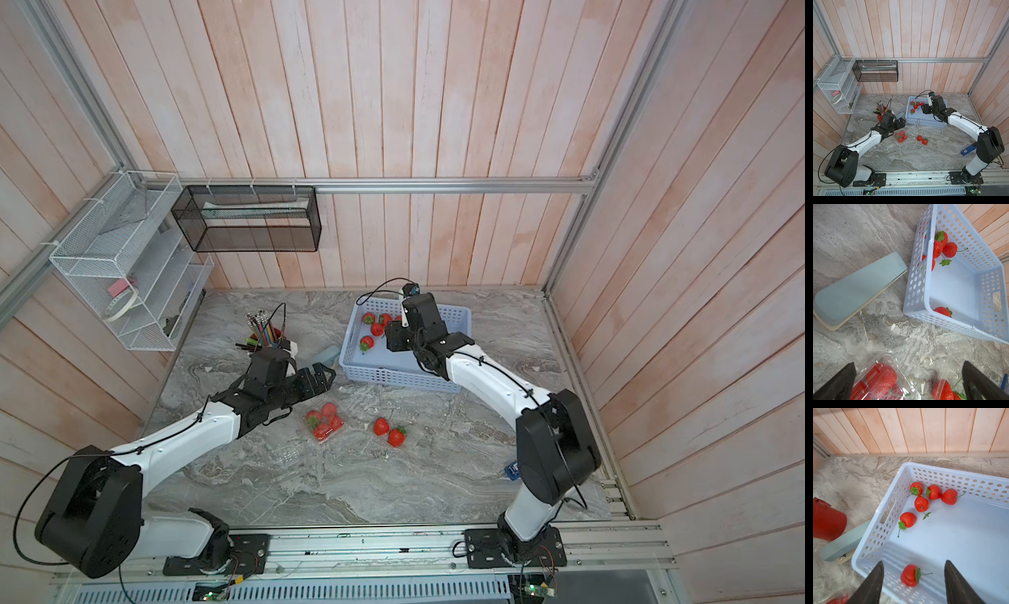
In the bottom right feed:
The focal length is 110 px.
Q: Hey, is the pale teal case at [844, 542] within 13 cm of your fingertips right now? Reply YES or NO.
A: NO
